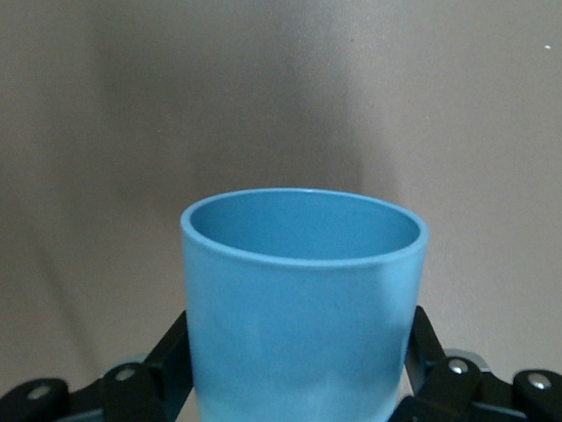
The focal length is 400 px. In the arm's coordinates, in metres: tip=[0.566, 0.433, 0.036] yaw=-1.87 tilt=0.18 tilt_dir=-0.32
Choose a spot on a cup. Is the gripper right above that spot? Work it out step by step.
Cup: pixel (304, 289)
Going straight down, the gripper lands at: (304, 322)
Gap right in the picture: about 0.004 m
Gap up in the picture: about 0.027 m
Picture right, in the arm's axes = (cos(yaw), sin(yaw)) = (cos(-1.87), sin(-1.87)) = (-0.295, -0.956)
Picture up, in the arm's axes = (-sin(yaw), cos(yaw)) = (0.956, -0.295)
Move = gap right * picture right + gap up * picture up = 0.004 * (-0.295, -0.956) + 0.027 * (0.956, -0.295) = (0.025, -0.012) m
Target = tip + move = (0.566, 0.433) + (0.025, -0.012) = (0.591, 0.421) m
Length of the move = sqrt(0.025^2 + (-0.012)^2) = 0.028 m
Lined up (within 0.02 m)? 0.028 >= 0.02, so no
